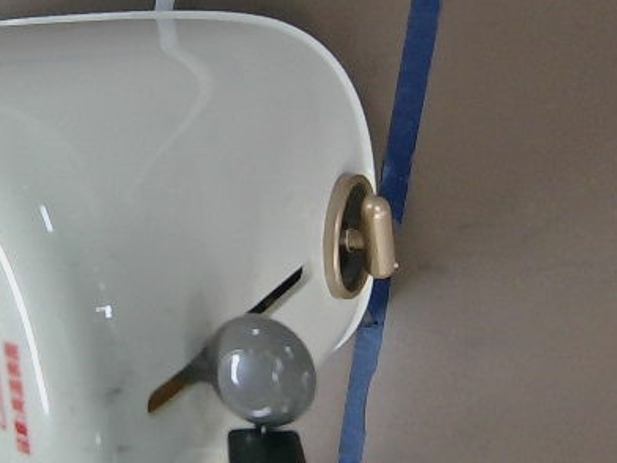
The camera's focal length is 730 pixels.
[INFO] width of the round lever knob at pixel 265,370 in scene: 2.5 centimetres.
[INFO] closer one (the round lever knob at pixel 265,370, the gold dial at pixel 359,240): The round lever knob.
